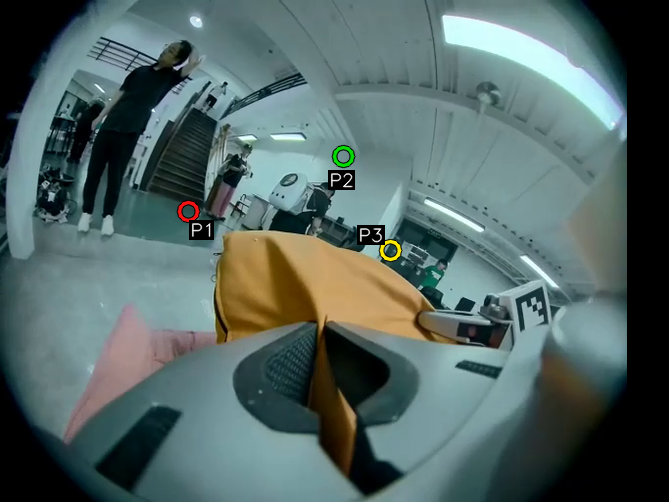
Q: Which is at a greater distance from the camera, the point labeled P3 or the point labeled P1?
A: point labeled P3
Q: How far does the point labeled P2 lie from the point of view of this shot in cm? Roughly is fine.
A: 259
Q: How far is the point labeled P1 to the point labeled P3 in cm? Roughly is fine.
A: 505
